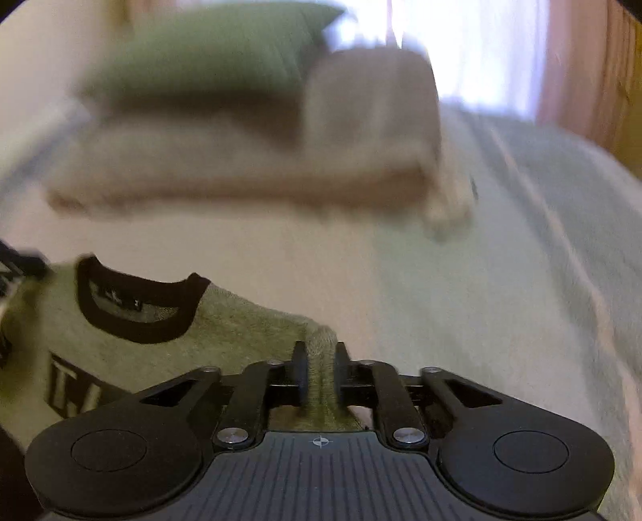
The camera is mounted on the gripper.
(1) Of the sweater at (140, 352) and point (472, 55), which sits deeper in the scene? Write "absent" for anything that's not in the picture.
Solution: point (472, 55)
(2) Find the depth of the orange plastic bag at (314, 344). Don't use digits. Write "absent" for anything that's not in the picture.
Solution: absent
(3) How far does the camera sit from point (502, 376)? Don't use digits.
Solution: eighteen centimetres
